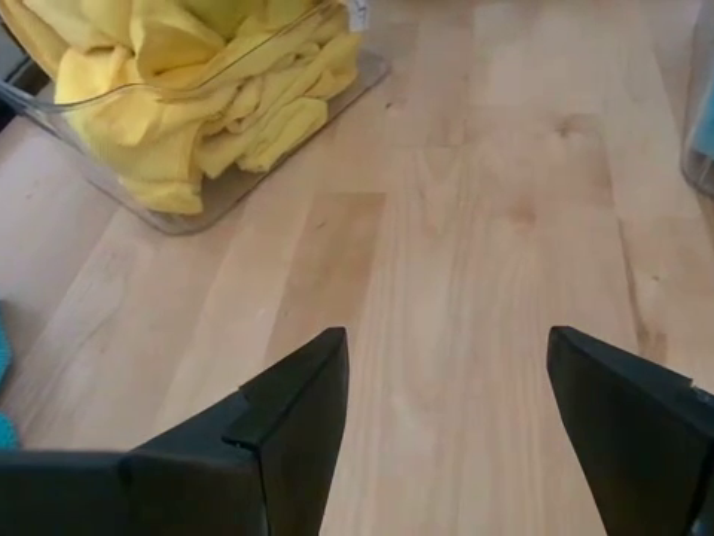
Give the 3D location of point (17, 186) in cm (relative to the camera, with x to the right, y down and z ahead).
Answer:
(-25.8, -6.2, 39.3)

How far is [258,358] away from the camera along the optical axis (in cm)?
25.7

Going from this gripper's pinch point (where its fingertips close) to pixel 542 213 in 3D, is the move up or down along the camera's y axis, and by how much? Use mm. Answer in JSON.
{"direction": "up", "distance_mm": 53}

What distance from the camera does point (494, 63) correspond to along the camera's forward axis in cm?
37.8

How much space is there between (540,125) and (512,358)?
18.0 cm

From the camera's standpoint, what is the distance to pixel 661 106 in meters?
0.313

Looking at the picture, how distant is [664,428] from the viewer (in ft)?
0.202

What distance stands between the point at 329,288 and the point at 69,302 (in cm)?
16.2

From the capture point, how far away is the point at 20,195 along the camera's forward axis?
1.259ft

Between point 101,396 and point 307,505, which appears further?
point 101,396

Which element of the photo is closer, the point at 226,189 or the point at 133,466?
the point at 133,466

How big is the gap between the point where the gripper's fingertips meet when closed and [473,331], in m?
0.140

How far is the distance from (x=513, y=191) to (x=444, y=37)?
196mm

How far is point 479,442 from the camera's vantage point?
0.208 metres

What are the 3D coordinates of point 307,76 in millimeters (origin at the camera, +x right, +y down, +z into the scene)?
(-32, -128, 327)

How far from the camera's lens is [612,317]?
23.0 cm

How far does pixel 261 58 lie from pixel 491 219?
16.7 cm

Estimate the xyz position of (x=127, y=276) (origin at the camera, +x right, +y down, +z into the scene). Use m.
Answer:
(-0.141, 0.005, 0.312)

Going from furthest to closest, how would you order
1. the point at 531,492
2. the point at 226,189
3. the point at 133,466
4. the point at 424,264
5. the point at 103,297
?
1. the point at 226,189
2. the point at 103,297
3. the point at 424,264
4. the point at 531,492
5. the point at 133,466

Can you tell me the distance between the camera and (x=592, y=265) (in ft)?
0.819

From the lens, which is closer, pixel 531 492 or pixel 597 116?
pixel 531 492

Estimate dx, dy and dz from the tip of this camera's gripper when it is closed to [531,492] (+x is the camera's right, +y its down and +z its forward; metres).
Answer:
(0.052, 0.073, 0.084)

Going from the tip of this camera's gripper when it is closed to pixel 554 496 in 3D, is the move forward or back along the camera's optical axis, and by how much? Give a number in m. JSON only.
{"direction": "forward", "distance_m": 0.081}

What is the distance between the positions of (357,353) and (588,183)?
17.5cm

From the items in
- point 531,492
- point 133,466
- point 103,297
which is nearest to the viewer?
point 133,466

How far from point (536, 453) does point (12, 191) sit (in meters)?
0.410

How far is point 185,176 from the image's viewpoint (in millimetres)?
293
